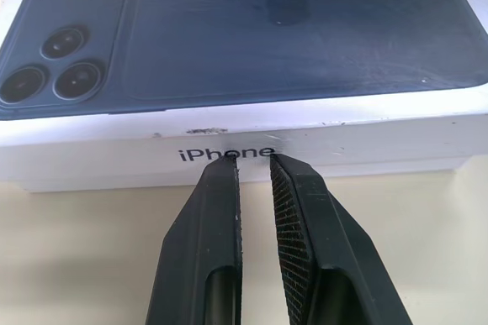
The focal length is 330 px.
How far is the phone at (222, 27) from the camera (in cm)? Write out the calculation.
True span ≈ 15.7 cm
Endpoints: (3, 44), (471, 9)
Apparent span = √((471 - 3)² + (44 - 9)²) = 469 px
Depth = focal length × true span / apparent span = 330 × 15.7 / 469 = 11.0 cm
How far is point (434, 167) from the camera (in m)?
0.116
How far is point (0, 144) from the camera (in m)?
0.099
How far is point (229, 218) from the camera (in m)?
0.067
